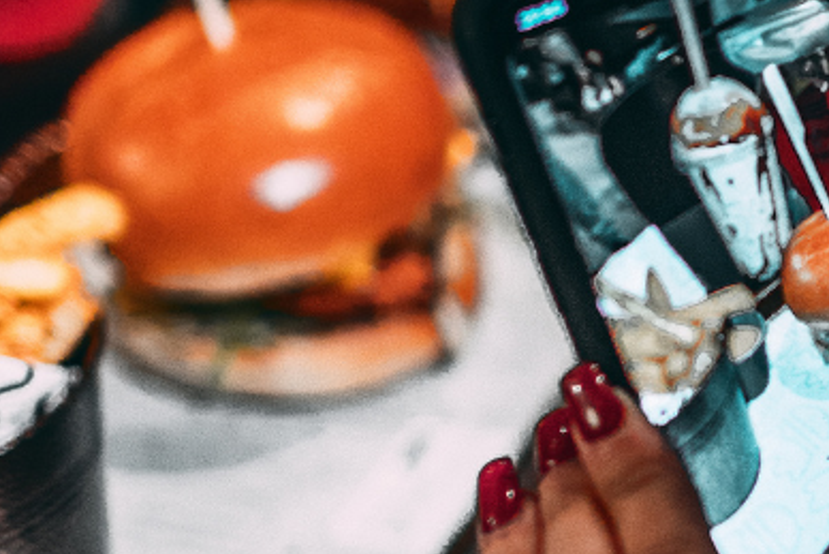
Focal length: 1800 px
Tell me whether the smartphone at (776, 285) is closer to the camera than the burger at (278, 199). Yes
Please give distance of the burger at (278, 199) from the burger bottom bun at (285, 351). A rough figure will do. 44 mm
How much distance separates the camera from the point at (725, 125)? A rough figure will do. 295 mm
